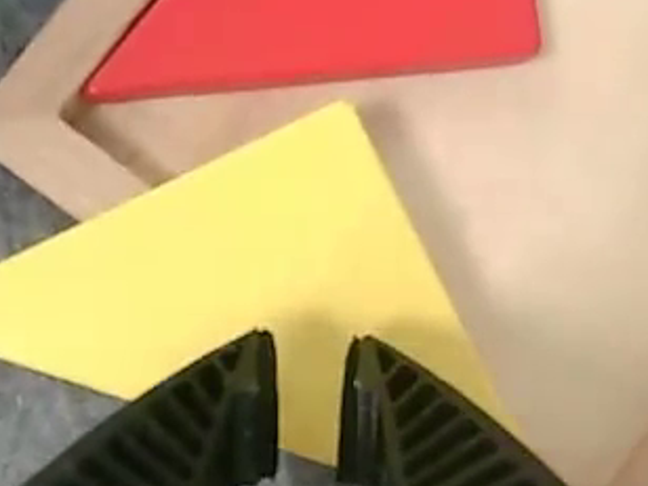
Question: Is it the case that pixel (407,381) lies farther from the camera than pixel (38,3)? Reply YES or NO.
Answer: NO

Question: Is it the case that pixel (602,45) lies farther from the camera than pixel (47,318)? Reply YES or NO.
Answer: YES

Question: Is it the case that pixel (466,453) lies farther from the camera than pixel (83,301)? Reply YES or NO.
Answer: NO

Question: Taking 4 inches as the threshold, is pixel (125,41) beyond it from the camera? Reply YES or NO.
Answer: YES

Question: Compute the norm of the vector from pixel (466,453) to pixel (83,301). Reply in plain English.
Answer: The Euclidean distance from pixel (466,453) to pixel (83,301) measures 2.2 inches.

